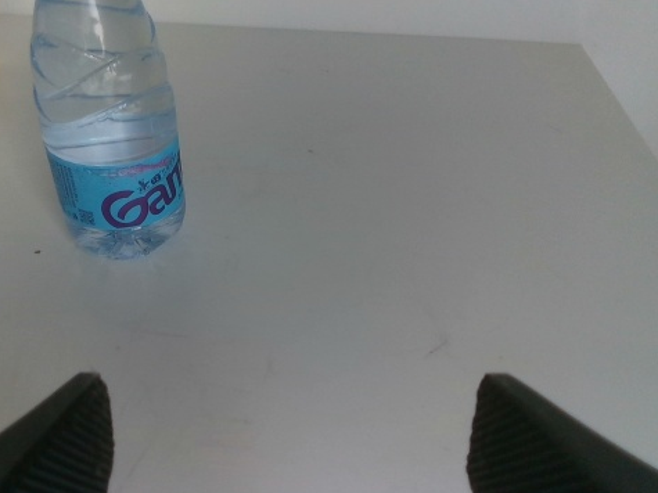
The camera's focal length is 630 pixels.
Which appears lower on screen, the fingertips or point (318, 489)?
Point (318, 489).
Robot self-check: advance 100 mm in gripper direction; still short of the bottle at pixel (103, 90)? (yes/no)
Yes.
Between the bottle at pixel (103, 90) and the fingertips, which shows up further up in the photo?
The bottle at pixel (103, 90).
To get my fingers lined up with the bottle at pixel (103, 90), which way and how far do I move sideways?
Left: 0.077 m.
